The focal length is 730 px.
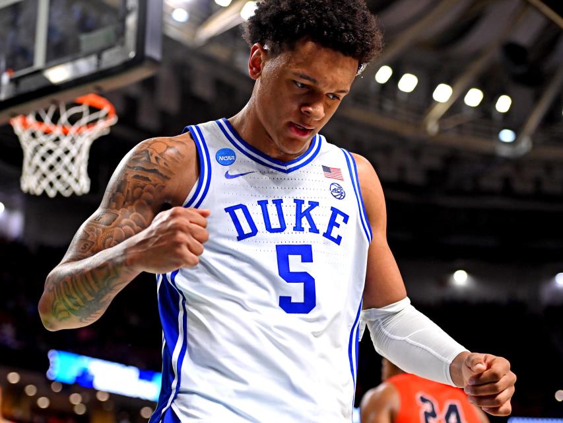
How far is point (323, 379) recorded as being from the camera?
2.16 metres

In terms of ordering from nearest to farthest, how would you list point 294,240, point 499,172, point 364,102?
point 294,240 → point 364,102 → point 499,172

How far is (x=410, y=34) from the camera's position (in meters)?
12.1

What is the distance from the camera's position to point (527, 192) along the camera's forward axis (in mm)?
18484

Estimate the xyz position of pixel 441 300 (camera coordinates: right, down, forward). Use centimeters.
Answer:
(449, 249, 2031)

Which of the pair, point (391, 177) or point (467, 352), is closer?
point (467, 352)

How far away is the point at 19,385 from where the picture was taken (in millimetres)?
15348

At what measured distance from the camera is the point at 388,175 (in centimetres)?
1736

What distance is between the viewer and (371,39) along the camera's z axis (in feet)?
7.69

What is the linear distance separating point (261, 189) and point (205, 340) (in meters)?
0.53

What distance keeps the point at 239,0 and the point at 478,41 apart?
6424 mm

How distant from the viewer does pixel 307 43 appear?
7.39 feet

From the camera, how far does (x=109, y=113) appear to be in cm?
944

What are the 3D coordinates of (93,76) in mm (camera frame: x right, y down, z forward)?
(-1296, -925, 5003)

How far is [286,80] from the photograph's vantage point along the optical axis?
7.43 feet

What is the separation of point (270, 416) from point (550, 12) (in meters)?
4.00

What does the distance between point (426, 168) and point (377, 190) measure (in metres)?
15.0

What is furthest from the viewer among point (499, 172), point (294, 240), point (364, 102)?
point (499, 172)

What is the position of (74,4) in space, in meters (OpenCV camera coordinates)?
(-1.96, -1.96, 6.89)

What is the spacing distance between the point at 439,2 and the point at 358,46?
10.6m

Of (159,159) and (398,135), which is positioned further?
(398,135)

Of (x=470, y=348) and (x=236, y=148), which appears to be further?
(x=470, y=348)

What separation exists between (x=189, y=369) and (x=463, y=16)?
12506 millimetres
